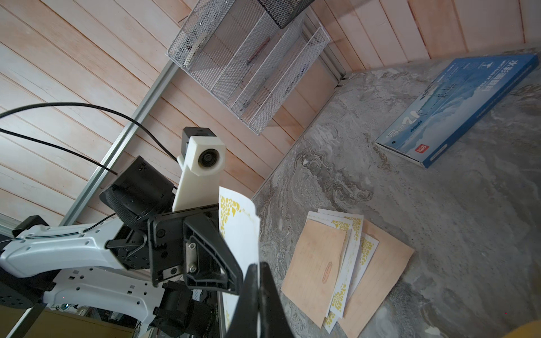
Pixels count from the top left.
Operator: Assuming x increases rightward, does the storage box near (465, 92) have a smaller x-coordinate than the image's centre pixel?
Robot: No
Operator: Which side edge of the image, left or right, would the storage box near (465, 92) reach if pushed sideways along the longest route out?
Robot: Left
